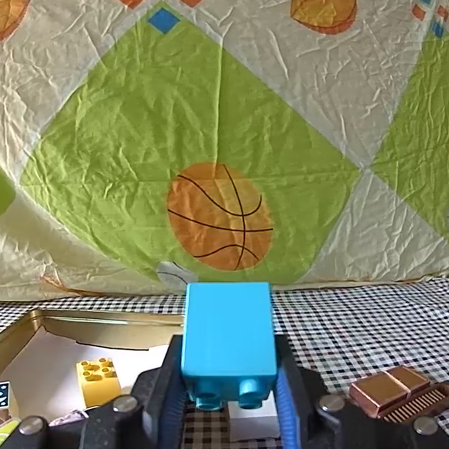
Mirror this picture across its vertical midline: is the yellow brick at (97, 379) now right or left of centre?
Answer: right
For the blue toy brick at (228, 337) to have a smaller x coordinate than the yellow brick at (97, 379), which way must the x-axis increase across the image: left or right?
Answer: left
